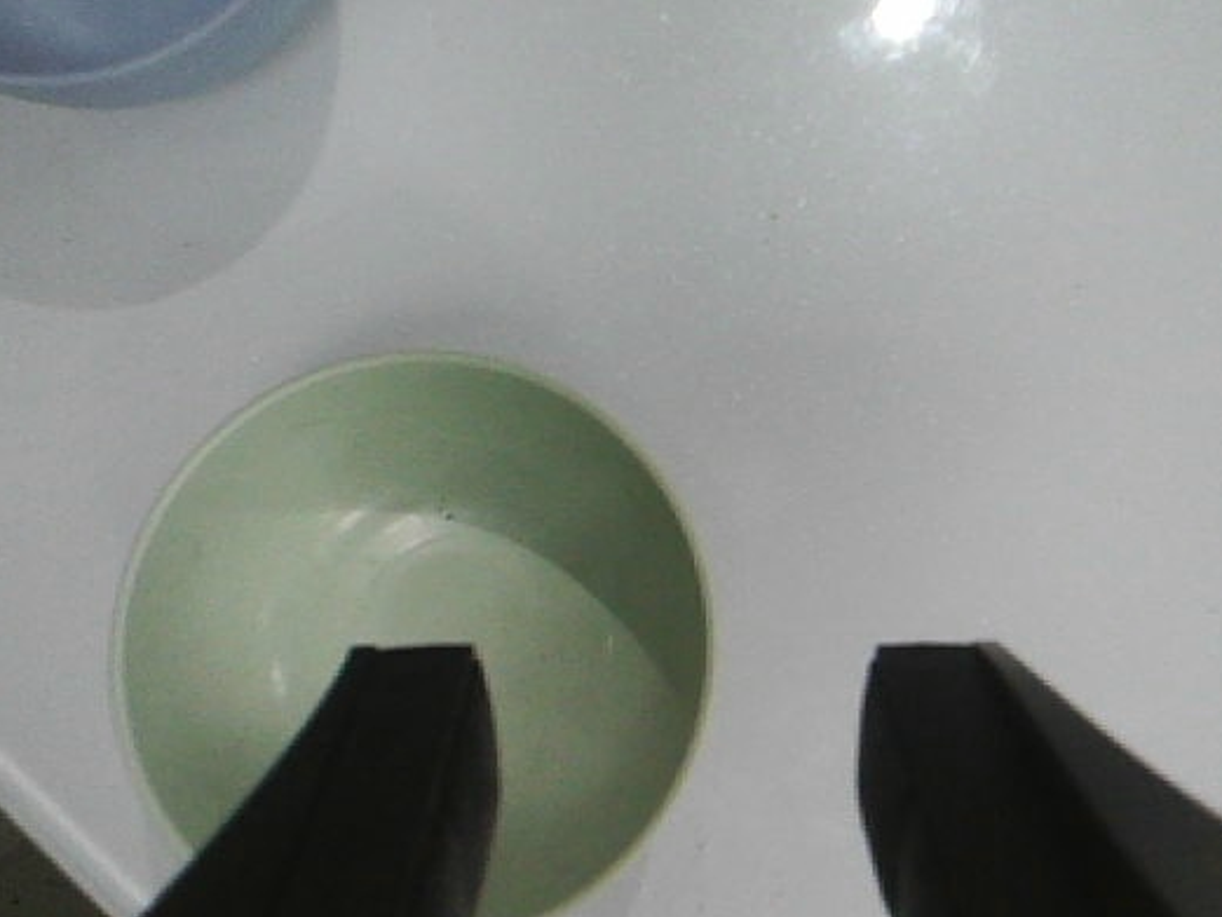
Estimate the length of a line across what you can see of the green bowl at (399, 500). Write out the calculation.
Actual size ≈ 12.6 cm
Edge pixels: (139, 546), (700, 709)
Size in pixels = sqrt((700 - 139)^2 + (709 - 546)^2) = 584 px
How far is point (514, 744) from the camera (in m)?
0.298
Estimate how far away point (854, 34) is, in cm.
33.2
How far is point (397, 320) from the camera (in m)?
0.321
